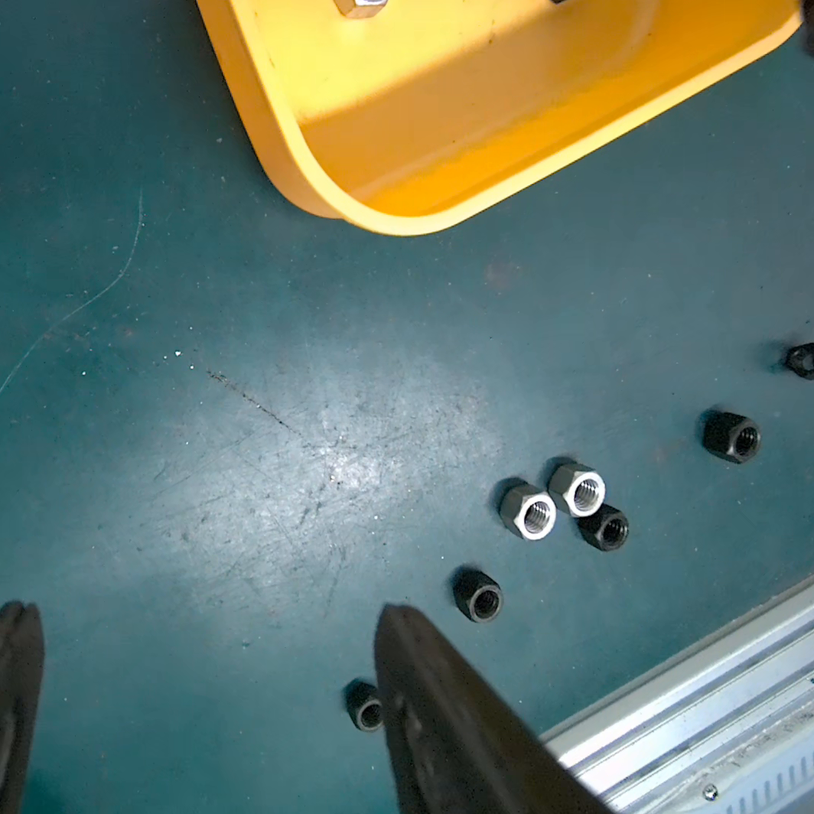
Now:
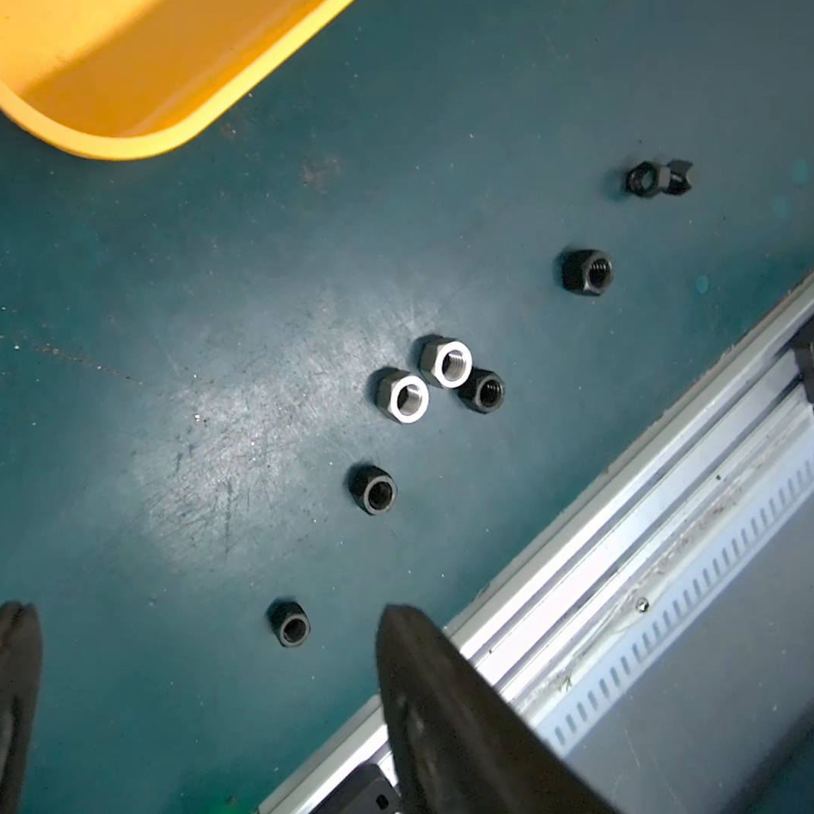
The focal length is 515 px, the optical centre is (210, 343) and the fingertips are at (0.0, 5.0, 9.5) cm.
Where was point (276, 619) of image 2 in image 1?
[355, 698]
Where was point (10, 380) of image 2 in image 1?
[177, 396]
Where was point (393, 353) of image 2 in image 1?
[527, 465]
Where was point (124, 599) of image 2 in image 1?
[220, 635]
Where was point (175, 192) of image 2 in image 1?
[368, 260]
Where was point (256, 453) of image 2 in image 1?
[376, 528]
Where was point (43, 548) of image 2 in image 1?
[161, 563]
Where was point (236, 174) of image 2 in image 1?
[426, 258]
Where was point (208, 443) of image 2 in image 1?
[335, 505]
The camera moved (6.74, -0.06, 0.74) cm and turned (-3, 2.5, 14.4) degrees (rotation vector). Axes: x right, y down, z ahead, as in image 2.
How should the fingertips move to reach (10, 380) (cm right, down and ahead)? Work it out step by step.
In image 1: (177, 396)
Lens distortion: small
With the camera's turn undone = (177, 396) rotated by (3, -2.5, -14.4) degrees = (166, 379)
Shift in x = 166 - 10 = 156 px
Pixels from centre = 166 - 210 = -44 px
Depth = (focal length · move right - pixels from centre · move ahead) / shift = (515 · 6.74 - (-44) · 0.74) / 156 = (3471.1 - (-32.56)) / 156 = 3503.66 / 156 = 22.5 cm
Right of the camera = (x - centre x) · depth / focal length = (10 - 210) · 22.5 / 515 = -8.7 cm
Down from the camera = (y - centre y) · depth / focal length = (380 - 343) · 22.5 / 515 = 1.6 cm
Offset = (right, down, depth) - fingertips = (-8.7, 1.6, 22.5) - (0.0, 5.0, 9.5) = (-8.7, -3.4, 13.0) cm
If I closed now, would that point be between the fingertips? no
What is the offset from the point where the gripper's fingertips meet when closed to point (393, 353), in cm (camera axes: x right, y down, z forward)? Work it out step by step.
In image 1: (527, 465)
Lens distortion: small
With the camera's turn undone = (527, 465) rotated by (3, -2.5, -14.4) degrees = (511, 358)
Shift in x = 511 - 393 = 118 px
Pixels from centre = 511 - 210 = 301 px
Depth = (focal length · move right - pixels from centre · move ahead) / shift = (515 · 6.74 - 301 · 0.74) / 118 = (3471.1 - 222.74) / 118 = 3248.36 / 118 = 27.5 cm
Right of the camera = (x - centre x) · depth / focal length = (393 - 210) · 27.5 / 515 = 9.8 cm
Down from the camera = (y - centre y) · depth / focal length = (353 - 343) · 27.5 / 515 = 0.5 cm
Offset = (right, down, depth) - fingertips = (9.8, 0.5, 27.5) - (0.0, 5.0, 9.5) = (9.8, -4.5, 18.0) cm
If I closed now, would that point be between the fingertips? no
